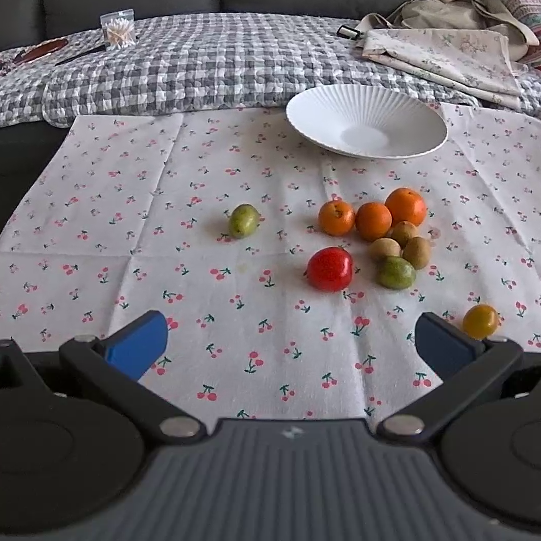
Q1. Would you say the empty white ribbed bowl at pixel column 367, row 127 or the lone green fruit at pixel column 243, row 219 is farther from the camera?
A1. the empty white ribbed bowl

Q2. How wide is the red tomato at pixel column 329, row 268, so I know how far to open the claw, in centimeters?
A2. approx. 4.0 cm

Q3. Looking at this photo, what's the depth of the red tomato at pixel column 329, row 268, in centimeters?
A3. approx. 30.4 cm

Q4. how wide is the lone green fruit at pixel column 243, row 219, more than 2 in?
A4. no

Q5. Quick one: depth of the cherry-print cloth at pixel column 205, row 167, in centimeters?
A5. approx. 44.9 cm

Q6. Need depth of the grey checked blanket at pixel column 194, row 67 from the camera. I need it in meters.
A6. approx. 0.555 m

